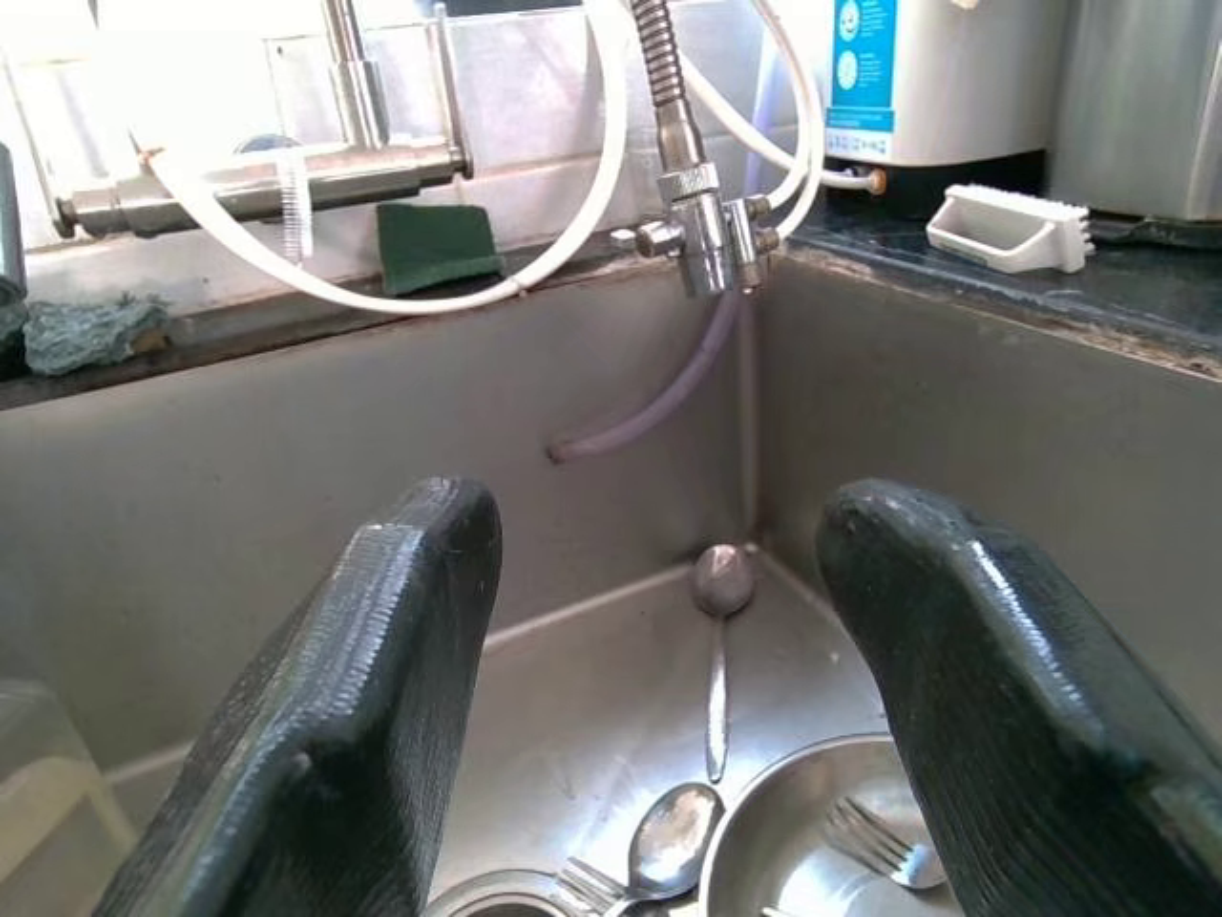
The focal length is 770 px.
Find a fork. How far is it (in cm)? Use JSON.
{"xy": [854, 830], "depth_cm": 34.2}
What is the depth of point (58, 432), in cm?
34.2
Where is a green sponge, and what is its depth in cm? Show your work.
Pixel: (430, 247)
Opposite edges: (381, 250), (491, 236)
Apparent size = sqrt((491 - 381)^2 + (250 - 236)^2) = 111 px
Real size: about 6.0 cm
Depth = focal length * real size / apparent size = 770 * 6.0 / 111 = 41.6 cm
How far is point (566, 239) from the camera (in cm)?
40.9
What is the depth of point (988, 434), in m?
0.322
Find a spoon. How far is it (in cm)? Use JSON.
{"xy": [722, 581], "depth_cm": 49.1}
